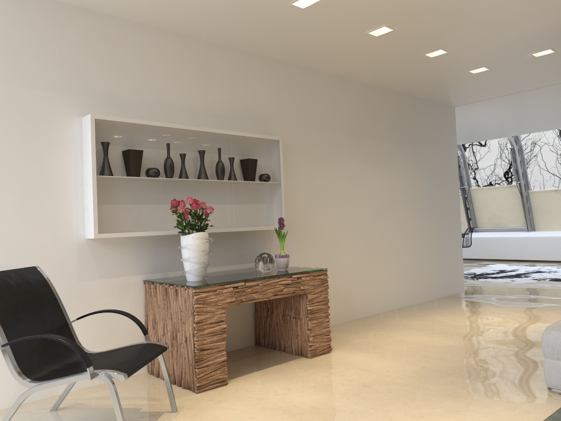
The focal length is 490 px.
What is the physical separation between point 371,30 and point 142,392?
3601 millimetres

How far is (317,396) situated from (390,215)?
3.52m

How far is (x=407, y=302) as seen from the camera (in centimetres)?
652

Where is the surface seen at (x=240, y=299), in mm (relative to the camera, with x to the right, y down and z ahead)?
(-302, 673, 3693)

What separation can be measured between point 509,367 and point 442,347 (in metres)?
0.70

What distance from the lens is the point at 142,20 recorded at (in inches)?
159

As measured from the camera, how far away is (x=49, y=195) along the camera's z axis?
3.53 metres

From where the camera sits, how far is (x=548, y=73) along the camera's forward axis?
606 centimetres

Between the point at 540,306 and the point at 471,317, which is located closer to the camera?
the point at 471,317

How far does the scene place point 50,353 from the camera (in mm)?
2867

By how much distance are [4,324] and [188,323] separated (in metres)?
1.21

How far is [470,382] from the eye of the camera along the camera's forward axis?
3400mm

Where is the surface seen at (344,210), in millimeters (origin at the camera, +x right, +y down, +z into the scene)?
(761, -3, 5747)

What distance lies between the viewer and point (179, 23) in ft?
13.6

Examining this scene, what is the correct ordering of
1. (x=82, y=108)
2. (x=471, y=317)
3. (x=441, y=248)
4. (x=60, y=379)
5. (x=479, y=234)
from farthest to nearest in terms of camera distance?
(x=479, y=234)
(x=441, y=248)
(x=471, y=317)
(x=82, y=108)
(x=60, y=379)

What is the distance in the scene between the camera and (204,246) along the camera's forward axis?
3.72 m

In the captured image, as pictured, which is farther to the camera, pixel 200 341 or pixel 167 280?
pixel 167 280

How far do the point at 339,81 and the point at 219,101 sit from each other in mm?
1831

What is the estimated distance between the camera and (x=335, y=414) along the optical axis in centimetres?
294

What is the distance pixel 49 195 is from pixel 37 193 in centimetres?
8

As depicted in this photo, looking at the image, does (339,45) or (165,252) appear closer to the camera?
(165,252)

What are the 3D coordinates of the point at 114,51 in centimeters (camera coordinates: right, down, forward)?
(-134, -128, 392)

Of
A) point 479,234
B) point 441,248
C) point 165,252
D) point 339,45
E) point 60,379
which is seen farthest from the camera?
point 479,234
